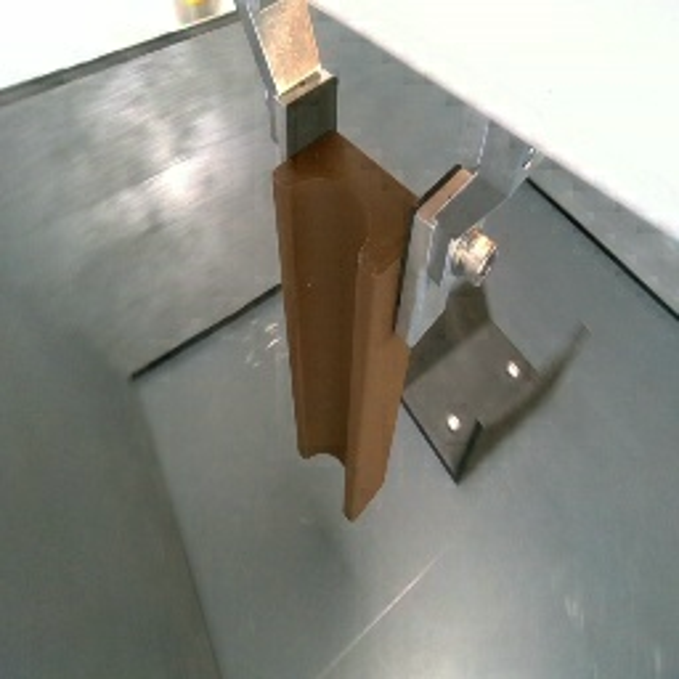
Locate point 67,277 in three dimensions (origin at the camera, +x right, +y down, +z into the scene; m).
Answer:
(-0.234, -0.043, 0.364)

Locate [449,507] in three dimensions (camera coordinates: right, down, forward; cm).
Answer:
(9.6, 10.1, 33.8)

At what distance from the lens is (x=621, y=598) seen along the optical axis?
305 millimetres

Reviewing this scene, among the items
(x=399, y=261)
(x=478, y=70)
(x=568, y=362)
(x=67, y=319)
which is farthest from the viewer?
(x=568, y=362)

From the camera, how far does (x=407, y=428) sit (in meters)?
0.371

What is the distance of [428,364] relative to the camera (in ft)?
1.282

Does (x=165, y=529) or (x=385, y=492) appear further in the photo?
(x=385, y=492)

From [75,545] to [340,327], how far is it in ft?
0.692

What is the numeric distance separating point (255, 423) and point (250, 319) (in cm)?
9.2

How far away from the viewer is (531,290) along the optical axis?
1.467 ft

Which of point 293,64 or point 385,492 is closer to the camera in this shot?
point 293,64

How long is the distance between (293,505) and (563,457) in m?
0.235

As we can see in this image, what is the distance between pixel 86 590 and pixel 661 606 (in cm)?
39.6

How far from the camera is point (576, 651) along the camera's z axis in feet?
0.950

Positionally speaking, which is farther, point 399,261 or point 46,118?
point 46,118

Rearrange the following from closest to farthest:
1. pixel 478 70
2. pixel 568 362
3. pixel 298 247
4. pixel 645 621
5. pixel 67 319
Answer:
pixel 478 70
pixel 298 247
pixel 645 621
pixel 67 319
pixel 568 362

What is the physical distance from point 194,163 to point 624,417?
440 millimetres

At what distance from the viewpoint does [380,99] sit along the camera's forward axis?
47.0 cm

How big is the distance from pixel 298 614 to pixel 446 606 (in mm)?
109

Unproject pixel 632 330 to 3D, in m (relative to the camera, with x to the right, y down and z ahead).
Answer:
(0.308, -0.009, 0.422)

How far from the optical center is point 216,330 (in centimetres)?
42.3

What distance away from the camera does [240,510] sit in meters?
0.337

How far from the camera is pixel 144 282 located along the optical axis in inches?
15.29
